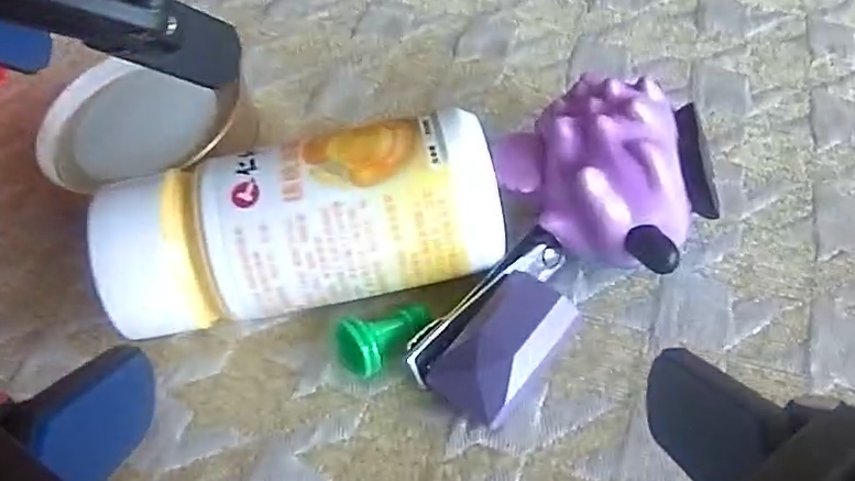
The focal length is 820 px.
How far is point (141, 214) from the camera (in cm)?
20.3
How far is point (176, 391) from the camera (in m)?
0.215
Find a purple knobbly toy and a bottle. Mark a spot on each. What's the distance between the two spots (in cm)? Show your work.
Purple knobbly toy: pixel (601, 165), depth ≈ 19.7 cm
Bottle: pixel (394, 205), depth ≈ 20.1 cm
Difference across the image ≈ 5.1 cm
Depth difference = 20.1 - 19.7 = 0.4 cm
Distance = √(difference across the image² + depth difference²) = √(5.1² + 0.4²) = 5.1 cm
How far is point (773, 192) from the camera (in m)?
0.233
